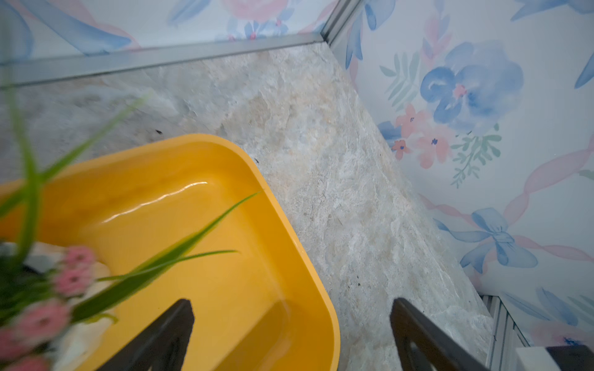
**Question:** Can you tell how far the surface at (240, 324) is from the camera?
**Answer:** 22.6 centimeters

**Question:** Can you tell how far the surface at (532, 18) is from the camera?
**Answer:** 30.4 centimeters

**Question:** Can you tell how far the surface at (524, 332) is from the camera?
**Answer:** 50.0 centimeters

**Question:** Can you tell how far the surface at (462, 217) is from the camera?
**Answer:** 48.0 centimeters

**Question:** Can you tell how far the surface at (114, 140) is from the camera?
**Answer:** 21.9 centimeters

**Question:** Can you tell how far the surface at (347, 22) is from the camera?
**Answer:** 46.2 centimeters

